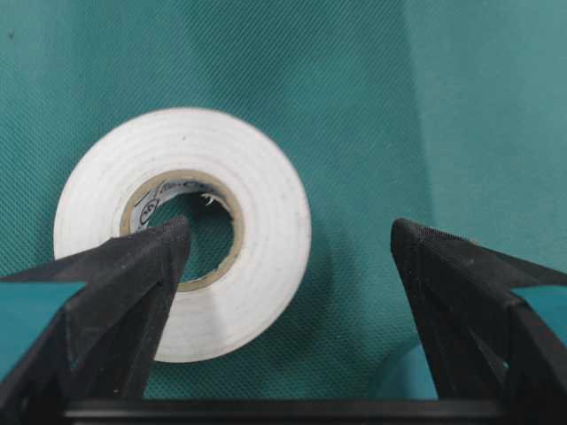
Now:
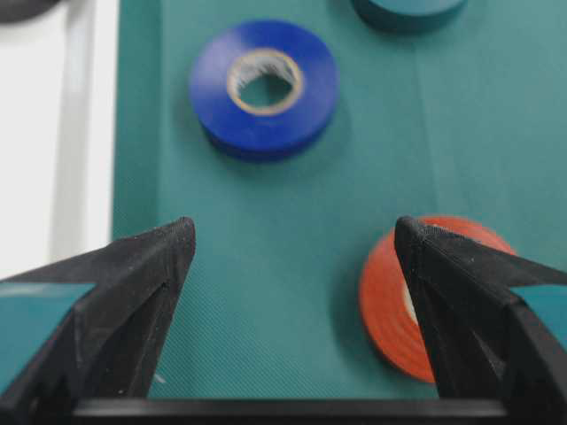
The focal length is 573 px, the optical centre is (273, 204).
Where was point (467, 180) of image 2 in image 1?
out of view
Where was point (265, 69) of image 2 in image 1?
out of view
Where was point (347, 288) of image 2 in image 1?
out of view
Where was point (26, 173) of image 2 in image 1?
out of view
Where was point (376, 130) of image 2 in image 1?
out of view
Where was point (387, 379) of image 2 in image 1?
out of view
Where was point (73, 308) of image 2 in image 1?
on the gripper
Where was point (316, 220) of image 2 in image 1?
out of view
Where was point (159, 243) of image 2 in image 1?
on the gripper
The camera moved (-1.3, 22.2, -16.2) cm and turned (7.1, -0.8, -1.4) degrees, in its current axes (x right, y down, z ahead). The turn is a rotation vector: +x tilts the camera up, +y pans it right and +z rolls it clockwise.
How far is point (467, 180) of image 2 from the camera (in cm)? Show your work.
Same point in image 1: out of view, so can't triangulate
Estimated depth ≈ 28.5 cm
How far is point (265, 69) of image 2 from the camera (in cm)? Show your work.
Same point in image 1: out of view, so can't triangulate
Estimated depth ≈ 30.6 cm
